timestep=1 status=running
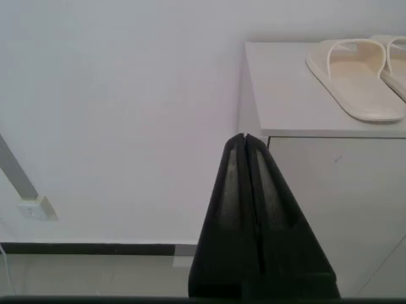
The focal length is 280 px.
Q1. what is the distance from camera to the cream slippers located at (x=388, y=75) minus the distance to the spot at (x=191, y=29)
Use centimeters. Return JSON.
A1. {"value_cm": -14.1}

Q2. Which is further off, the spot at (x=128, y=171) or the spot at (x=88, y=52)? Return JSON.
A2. {"value": "spot at (x=128, y=171)"}

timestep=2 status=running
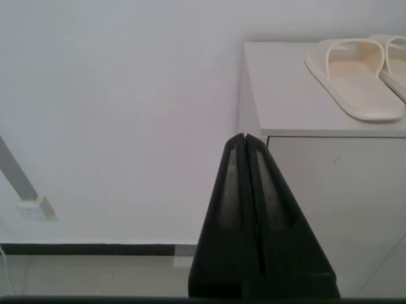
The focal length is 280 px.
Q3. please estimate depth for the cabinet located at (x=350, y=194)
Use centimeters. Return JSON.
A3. {"value_cm": 31.8}

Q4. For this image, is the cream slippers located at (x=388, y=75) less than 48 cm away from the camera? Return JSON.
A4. {"value": true}

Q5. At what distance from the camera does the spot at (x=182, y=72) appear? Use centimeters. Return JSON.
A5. {"value_cm": 49.8}

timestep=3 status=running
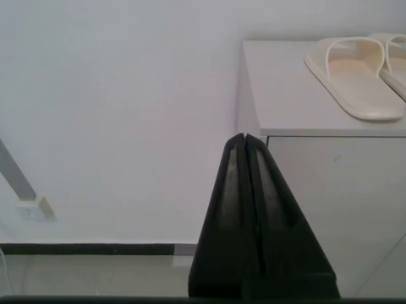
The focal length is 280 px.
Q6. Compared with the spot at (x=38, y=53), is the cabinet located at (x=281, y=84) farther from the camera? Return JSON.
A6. {"value": false}

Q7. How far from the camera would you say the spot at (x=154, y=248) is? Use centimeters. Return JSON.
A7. {"value_cm": 83.8}

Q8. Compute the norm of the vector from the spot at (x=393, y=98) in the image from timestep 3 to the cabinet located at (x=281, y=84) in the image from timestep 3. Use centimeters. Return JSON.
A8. {"value_cm": 11.8}

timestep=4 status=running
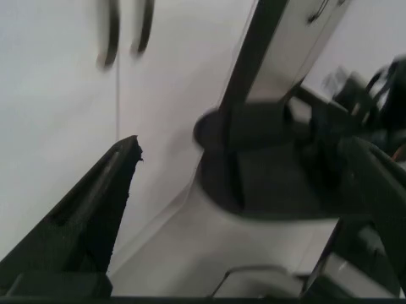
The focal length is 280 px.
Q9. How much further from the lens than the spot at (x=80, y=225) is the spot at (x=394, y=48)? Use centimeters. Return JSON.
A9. {"value_cm": 96.4}

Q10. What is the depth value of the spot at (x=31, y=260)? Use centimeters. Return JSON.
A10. {"value_cm": 7.1}

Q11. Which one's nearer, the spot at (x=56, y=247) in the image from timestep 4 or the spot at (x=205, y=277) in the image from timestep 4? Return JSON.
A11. {"value": "spot at (x=56, y=247) in the image from timestep 4"}

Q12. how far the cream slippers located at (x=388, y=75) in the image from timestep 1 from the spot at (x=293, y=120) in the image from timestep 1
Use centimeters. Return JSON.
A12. {"value_cm": 15.6}

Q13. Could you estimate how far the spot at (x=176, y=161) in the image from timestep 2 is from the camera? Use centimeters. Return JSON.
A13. {"value_cm": 62.3}

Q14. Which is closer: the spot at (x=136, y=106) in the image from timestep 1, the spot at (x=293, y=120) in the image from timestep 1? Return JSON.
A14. {"value": "spot at (x=293, y=120) in the image from timestep 1"}

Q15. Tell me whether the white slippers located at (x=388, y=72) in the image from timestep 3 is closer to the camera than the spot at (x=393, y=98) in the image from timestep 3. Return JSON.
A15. {"value": false}

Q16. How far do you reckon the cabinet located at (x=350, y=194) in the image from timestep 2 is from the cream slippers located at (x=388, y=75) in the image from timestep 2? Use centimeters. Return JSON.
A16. {"value_cm": 15.2}

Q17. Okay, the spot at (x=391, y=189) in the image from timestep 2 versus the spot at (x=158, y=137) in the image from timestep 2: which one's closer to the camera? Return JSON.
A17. {"value": "spot at (x=391, y=189) in the image from timestep 2"}

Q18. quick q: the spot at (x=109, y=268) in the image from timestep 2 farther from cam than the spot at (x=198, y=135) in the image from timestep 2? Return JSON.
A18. {"value": true}

